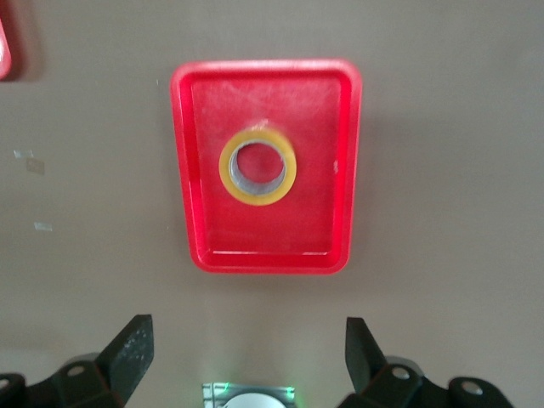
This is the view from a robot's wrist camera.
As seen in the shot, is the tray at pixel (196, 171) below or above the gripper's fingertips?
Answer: above
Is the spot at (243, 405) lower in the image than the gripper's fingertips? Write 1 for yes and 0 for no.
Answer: 1
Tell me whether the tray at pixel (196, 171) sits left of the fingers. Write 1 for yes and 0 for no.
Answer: 1
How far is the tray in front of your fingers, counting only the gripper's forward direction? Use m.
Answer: 0.370
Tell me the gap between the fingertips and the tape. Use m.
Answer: 0.379
